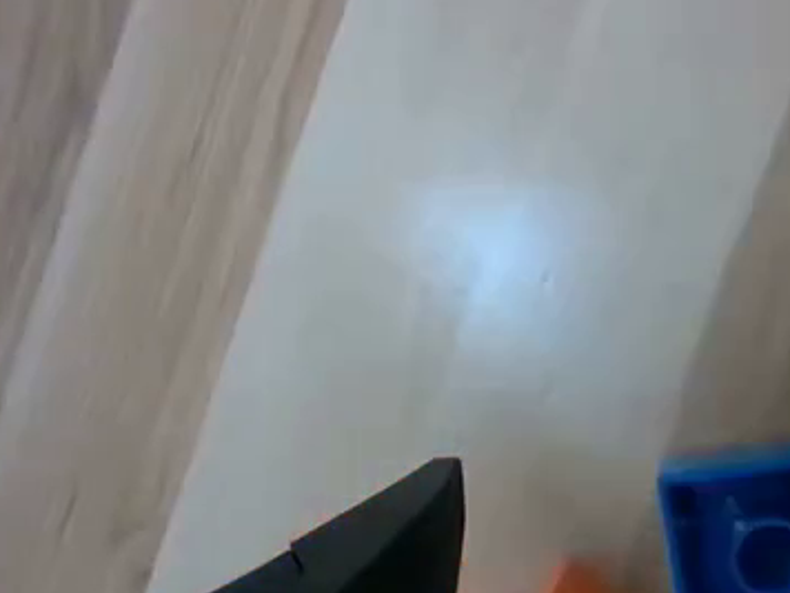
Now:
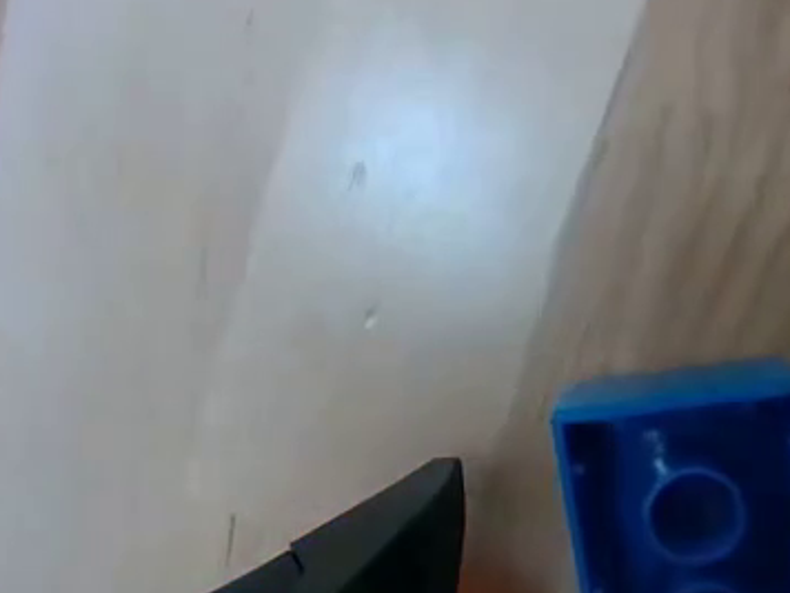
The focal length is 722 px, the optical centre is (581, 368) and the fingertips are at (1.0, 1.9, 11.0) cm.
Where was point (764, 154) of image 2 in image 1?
out of view
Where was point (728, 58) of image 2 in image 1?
out of view
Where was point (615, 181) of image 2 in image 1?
[744, 291]
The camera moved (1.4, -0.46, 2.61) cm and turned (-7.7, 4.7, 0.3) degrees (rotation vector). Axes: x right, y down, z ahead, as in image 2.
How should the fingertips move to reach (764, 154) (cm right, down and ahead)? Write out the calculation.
Match in image 1: out of view, so can't triangulate
Estimated depth ~ 10.4 cm
Right of the camera = (x - centre x) * depth / focal length = (764 - 581) * 10.4 / 722 = 2.6 cm
Down from the camera = (y - centre y) * depth / focal length = (154 - 368) * 10.4 / 722 = -3.1 cm
Offset = (right, down, depth) - fingertips = (2.6, -3.1, 10.4) - (1.0, 1.9, 11.0) = (1.6, -5.0, -0.6) cm
Would the fingertips close on that exact spot? no
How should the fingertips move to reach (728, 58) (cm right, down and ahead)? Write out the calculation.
Match in image 1: out of view, so can't triangulate
Estimated depth ~ 10.2 cm
Right of the camera = (x - centre x) * depth / focal length = (728 - 581) * 10.2 / 722 = 2.1 cm
Down from the camera = (y - centre y) * depth / focal length = (58 - 368) * 10.2 / 722 = -4.4 cm
Offset = (right, down, depth) - fingertips = (2.1, -4.4, 10.2) - (1.0, 1.9, 11.0) = (1.1, -6.3, -0.8) cm
Would the fingertips close on that exact spot? no
